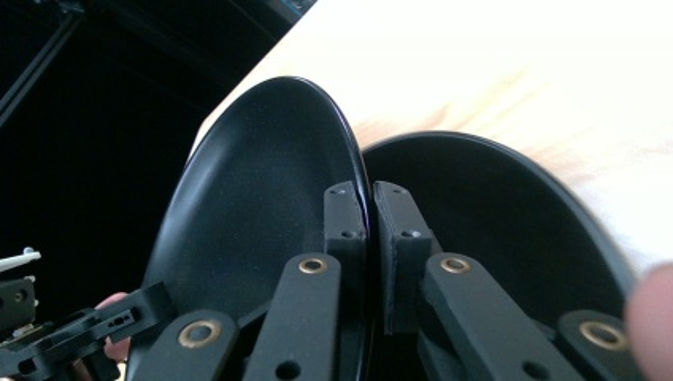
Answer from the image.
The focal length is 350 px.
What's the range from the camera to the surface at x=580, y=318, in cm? 5.8 cm.
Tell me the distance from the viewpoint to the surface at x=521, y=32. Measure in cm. 20.3 cm.
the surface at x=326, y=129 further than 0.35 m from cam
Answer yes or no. No.
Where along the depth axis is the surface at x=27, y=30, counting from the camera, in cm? 114.2 cm.
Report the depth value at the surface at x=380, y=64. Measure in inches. 12.1 in.
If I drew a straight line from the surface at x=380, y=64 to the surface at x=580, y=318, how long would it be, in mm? 284 mm.
